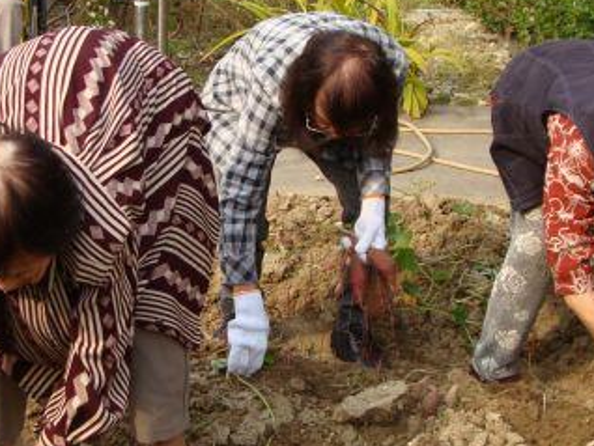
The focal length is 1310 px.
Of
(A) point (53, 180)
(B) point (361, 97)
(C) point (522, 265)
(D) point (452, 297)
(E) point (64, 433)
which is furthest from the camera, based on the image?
(D) point (452, 297)

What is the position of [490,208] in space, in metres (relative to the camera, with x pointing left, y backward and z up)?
(-0.73, -5.06, 0.06)

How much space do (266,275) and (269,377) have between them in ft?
2.36

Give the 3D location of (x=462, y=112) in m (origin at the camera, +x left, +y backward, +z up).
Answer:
(-0.82, -6.58, 0.55)

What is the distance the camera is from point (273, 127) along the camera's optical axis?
3.42 metres

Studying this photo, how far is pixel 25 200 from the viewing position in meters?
2.03

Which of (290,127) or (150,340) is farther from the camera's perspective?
(290,127)

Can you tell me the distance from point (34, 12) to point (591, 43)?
3.68 meters

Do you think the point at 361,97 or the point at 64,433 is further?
the point at 361,97

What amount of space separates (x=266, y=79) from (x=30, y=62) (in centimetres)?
97

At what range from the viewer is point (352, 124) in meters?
3.10

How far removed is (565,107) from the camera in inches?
124

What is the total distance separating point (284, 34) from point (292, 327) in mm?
1022

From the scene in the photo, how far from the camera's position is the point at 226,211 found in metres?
3.48

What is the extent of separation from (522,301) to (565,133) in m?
0.67

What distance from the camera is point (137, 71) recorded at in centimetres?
263

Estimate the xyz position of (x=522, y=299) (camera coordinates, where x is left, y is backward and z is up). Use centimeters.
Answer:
(-61, -362, -21)

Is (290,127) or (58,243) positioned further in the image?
(290,127)

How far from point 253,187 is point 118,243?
1187mm

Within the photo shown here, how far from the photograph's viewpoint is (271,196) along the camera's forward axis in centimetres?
509

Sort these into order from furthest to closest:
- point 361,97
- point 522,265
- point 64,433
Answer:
point 522,265, point 361,97, point 64,433

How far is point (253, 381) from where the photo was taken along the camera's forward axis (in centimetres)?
365

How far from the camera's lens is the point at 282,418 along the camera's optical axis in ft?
11.4
